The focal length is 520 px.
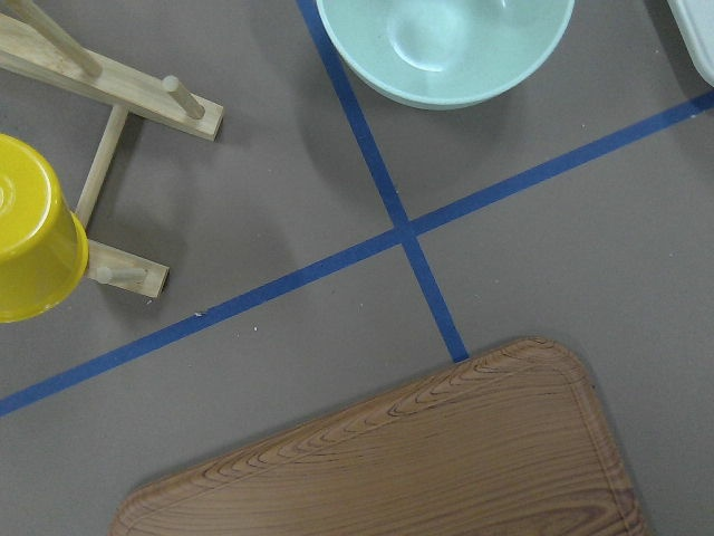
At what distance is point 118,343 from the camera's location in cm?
31.8

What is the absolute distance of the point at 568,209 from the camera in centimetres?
31.6

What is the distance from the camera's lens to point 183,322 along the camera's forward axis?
1.041 feet

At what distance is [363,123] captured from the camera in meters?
0.318

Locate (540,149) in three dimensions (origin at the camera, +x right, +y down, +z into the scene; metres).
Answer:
(0.112, -0.074, 0.316)

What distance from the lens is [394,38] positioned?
0.312 meters

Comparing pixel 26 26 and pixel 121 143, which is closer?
pixel 26 26

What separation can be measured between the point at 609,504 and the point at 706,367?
3.99 inches

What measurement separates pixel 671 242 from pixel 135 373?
33.6cm

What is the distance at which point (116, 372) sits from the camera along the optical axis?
31.7 centimetres

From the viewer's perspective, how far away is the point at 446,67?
310 mm

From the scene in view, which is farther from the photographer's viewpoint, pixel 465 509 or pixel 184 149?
pixel 184 149

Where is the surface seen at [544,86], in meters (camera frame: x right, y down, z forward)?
(0.115, -0.112, 0.317)

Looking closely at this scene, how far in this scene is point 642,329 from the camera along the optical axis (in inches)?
12.33

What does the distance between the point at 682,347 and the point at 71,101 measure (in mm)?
403

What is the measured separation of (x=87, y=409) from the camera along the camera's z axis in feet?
1.039

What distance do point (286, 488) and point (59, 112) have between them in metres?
0.267

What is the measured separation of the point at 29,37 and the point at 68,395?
206mm

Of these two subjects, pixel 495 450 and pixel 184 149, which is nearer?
pixel 495 450

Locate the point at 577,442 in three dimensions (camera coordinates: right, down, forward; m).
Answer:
(0.127, 0.100, 0.299)

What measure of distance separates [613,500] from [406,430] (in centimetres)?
12.6
